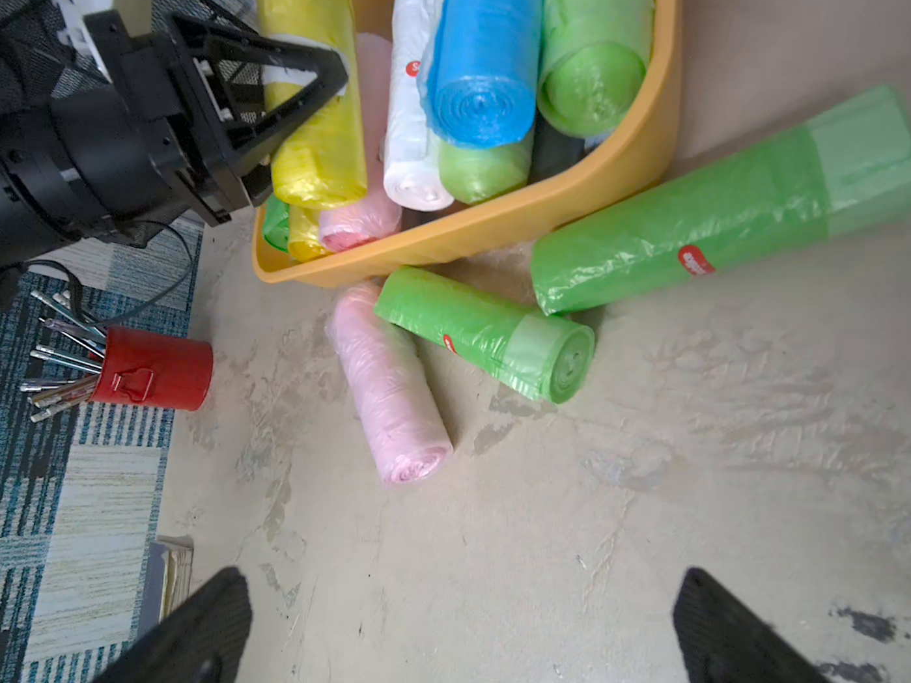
With one ping from a sonar on the camera, would it pick up the echo off the blue roll near column 484, row 71 before the one off the pink roll near column 401, row 421? Return JSON.
Answer: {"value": "yes"}
To stretch a string straight from the camera to one object, which needs the longer string, the pink roll near column 401, row 421 or the blue roll near column 484, row 71? Return JSON.
Answer: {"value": "the pink roll"}
Fill the blank with right or left so the sentence is correct for the camera view: 'The gripper is not to the ___ of the pink roll near column 401, row 421.'
Return JSON.
Answer: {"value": "left"}
